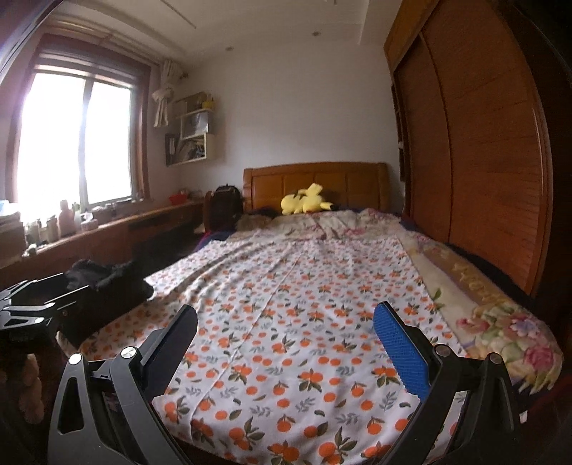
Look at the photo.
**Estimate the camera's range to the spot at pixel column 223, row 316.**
23.5 in

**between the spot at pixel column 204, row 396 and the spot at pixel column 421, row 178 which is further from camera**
the spot at pixel column 421, row 178

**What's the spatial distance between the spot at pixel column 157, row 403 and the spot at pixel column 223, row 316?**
13.3 in

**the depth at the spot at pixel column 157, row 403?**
10.7 in

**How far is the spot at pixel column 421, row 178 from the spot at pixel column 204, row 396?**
68.0 in

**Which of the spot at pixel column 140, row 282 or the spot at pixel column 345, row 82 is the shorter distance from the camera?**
the spot at pixel column 140, row 282

